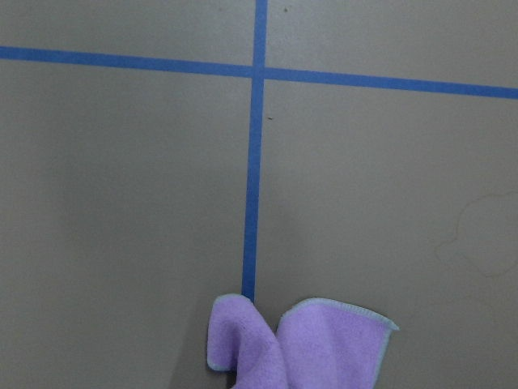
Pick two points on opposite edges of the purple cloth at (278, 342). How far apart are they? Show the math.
Real size ≈ 13.7 cm
Endpoints: (208, 340), (385, 347)
Size in pixels = √((385 − 208)² + (347 − 340)²) = 177 px
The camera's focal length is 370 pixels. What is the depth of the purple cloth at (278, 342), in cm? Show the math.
Depth = focal length × real size / size in pixels = 370 × 13.7 / 177 = 28.6 cm
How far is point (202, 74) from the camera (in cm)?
30.1
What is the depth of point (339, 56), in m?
0.317
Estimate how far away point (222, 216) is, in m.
0.291
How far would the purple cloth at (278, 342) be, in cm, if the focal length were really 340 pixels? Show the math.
Depth = focal length × real size / size in pixels = 340 × 13.7 / 177 = 26.3 cm
